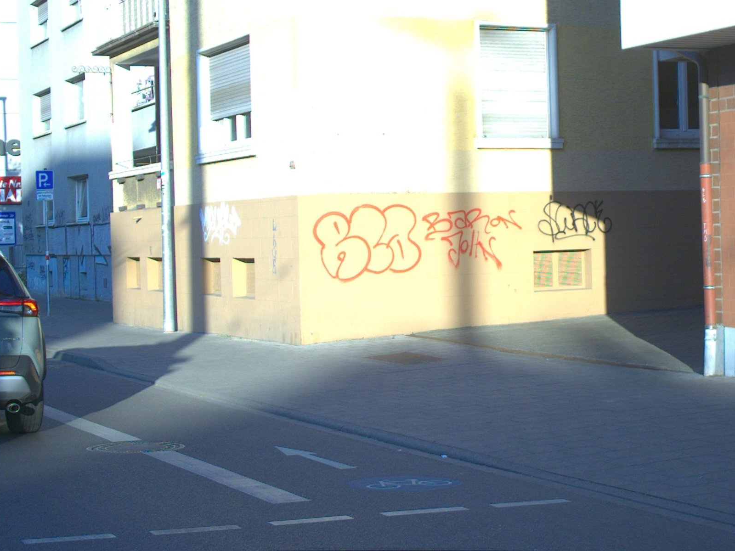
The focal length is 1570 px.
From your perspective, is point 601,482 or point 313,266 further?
point 313,266

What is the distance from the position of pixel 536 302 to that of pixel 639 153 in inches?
114

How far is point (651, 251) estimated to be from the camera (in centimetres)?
2419

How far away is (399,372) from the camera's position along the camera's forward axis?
58.8ft

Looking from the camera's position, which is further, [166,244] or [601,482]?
[166,244]

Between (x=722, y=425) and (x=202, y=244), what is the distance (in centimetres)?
1543

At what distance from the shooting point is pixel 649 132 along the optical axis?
2418 centimetres

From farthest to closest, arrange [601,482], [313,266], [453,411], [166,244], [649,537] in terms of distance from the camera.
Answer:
[166,244] > [313,266] > [453,411] > [601,482] > [649,537]

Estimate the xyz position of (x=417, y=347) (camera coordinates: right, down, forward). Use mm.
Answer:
(656, 944, 20637)

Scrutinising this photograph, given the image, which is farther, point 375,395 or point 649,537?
point 375,395

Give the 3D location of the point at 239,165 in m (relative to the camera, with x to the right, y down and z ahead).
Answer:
(-2.02, -1.73, 24.93)

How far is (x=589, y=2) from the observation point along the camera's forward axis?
934 inches

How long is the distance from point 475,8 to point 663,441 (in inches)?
491

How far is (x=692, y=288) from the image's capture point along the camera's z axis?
24.5m

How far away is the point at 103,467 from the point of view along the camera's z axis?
37.3 feet

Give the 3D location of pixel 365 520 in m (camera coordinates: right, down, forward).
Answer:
(-0.01, 1.37, 8.83)

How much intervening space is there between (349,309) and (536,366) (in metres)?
4.96

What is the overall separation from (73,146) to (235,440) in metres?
34.6

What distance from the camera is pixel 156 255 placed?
2922 cm

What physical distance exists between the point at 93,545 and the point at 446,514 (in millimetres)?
2066

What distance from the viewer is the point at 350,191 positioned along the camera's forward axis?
22187 millimetres

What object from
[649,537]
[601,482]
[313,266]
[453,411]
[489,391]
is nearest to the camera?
[649,537]

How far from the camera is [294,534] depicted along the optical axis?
8.45m
